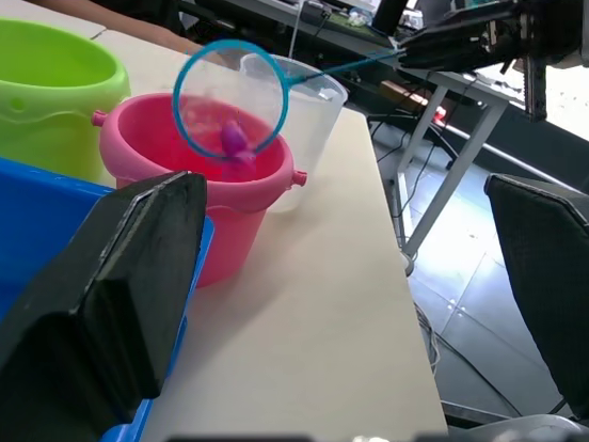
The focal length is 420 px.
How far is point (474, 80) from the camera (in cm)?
103.1
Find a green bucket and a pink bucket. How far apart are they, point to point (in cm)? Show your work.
Green bucket: at (48, 77), depth ≈ 29.9 cm
Pink bucket: at (143, 141), depth ≈ 25.7 cm
Difference across the image ≈ 10.2 cm
Depth difference = 29.9 - 25.7 = 4.2 cm
Total distance = √(difference across the image² + depth difference²) = √(10.2² + 4.2²) = 11.0 cm
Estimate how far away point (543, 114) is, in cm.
26.9
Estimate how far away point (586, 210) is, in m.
0.071
